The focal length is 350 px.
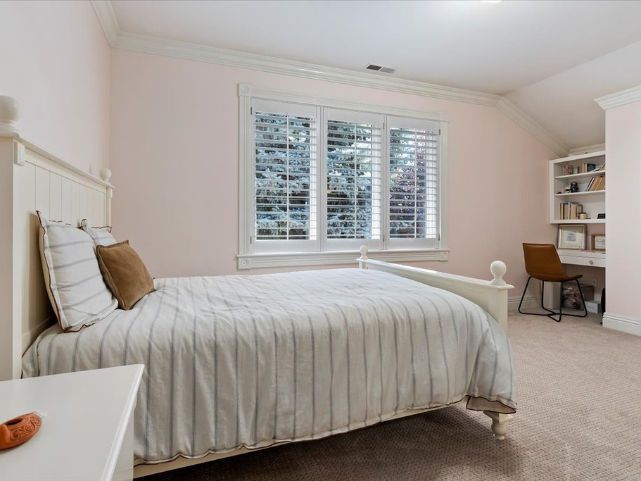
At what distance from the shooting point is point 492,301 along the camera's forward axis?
174 cm

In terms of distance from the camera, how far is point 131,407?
0.80 metres

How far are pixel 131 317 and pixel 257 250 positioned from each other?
194 cm

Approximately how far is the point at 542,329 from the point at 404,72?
119 inches

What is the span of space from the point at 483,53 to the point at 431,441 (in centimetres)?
325

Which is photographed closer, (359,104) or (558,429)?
(558,429)

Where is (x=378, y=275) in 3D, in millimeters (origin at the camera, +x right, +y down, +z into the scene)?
(394, 238, 2378)

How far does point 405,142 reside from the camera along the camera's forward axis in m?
3.87

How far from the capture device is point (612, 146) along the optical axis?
371cm

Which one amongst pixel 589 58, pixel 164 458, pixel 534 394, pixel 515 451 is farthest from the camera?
pixel 589 58

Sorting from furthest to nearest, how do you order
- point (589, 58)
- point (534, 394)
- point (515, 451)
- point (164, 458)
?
1. point (589, 58)
2. point (534, 394)
3. point (515, 451)
4. point (164, 458)

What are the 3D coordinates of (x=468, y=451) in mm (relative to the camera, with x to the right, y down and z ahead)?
(691, 984, 1639)

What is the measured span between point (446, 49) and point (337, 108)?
111 cm

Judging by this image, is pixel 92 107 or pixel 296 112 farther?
pixel 296 112

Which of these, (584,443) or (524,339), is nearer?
(584,443)

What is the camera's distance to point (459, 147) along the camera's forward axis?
413 cm

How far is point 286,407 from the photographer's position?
132 centimetres

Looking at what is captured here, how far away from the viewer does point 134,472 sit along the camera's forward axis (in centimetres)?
118

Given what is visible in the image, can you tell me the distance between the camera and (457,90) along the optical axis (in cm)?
406

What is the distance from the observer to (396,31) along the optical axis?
2870 millimetres

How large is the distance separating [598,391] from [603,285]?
2974mm

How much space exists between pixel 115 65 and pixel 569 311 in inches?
221

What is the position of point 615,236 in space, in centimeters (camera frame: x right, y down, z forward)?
(310, -4, 371)
